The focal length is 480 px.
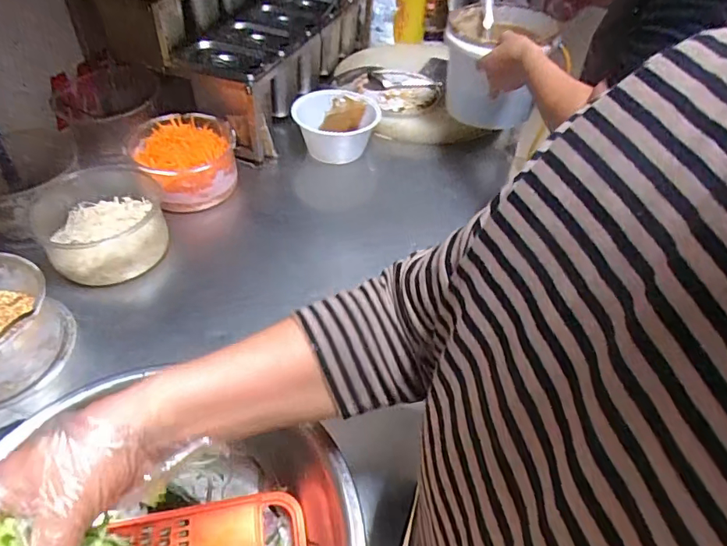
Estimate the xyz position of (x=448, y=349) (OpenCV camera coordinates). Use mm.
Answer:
(52, 46, 293)

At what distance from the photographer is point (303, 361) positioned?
0.34m

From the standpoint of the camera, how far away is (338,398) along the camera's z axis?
362 mm

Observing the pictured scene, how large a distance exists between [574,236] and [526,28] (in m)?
0.67

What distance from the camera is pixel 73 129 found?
2.681 ft

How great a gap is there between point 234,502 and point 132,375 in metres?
0.16

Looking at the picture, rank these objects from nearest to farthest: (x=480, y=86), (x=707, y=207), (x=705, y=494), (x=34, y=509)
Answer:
1. (x=705, y=494)
2. (x=707, y=207)
3. (x=34, y=509)
4. (x=480, y=86)

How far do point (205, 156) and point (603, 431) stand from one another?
763 millimetres

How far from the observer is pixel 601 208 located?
0.22 metres

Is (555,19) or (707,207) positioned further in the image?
(555,19)

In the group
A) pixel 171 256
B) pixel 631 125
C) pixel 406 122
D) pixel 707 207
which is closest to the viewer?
pixel 707 207

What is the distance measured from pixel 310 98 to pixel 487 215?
704mm

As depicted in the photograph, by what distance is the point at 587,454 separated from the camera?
0.20 meters

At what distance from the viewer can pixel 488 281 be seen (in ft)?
0.88

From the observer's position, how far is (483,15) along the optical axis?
0.89 m

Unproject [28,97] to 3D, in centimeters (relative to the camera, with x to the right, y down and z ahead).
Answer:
(-53.3, -28.0, 76.8)

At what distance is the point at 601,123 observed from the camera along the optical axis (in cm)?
23.3

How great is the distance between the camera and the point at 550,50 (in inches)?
31.67

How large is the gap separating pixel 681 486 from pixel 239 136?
2.749 ft

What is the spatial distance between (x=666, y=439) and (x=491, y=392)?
91mm

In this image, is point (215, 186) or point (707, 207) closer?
point (707, 207)

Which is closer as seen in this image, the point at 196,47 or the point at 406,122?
the point at 196,47

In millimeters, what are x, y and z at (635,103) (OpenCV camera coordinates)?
(127, -79, 225)
